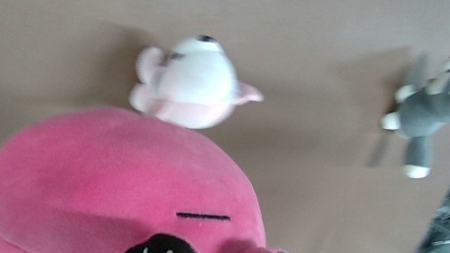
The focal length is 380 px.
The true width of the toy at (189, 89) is 10.8cm.
